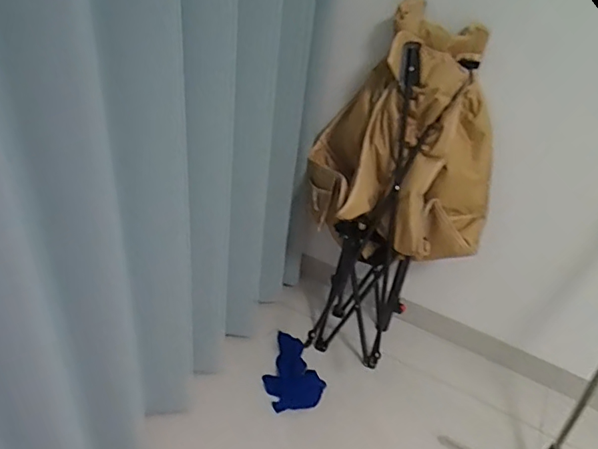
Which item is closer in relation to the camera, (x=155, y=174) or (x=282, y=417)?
(x=155, y=174)

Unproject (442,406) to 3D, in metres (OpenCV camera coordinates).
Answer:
(0.426, 0.541, 1.472)

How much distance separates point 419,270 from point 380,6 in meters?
0.933

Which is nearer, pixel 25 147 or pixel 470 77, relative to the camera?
pixel 25 147

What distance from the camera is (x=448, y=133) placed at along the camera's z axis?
4.029 ft

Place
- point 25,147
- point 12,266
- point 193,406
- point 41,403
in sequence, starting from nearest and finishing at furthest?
point 25,147
point 12,266
point 41,403
point 193,406

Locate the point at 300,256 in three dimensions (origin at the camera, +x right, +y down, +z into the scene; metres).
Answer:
(0.003, 0.111, 1.695)

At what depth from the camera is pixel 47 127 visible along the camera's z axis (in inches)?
29.60

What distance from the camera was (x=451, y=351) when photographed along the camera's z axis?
1540 millimetres

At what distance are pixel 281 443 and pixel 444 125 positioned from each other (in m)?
0.957

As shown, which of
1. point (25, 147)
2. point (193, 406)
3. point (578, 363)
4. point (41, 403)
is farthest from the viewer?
point (578, 363)

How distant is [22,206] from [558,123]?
1.495 metres

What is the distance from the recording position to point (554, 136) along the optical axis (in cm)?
156.5

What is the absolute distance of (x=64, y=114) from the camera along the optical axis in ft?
2.439

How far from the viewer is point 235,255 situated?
131.3 cm

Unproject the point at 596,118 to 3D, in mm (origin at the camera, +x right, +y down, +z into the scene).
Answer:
(898, -320, 1488)

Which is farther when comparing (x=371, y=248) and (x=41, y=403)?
(x=371, y=248)

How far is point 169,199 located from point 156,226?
7.6cm

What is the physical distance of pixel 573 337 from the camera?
156.1 centimetres

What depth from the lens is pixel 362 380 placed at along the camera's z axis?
5.007 ft

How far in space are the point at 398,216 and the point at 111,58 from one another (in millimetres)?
764

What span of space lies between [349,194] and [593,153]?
848 millimetres

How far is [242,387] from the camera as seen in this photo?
1.406 metres
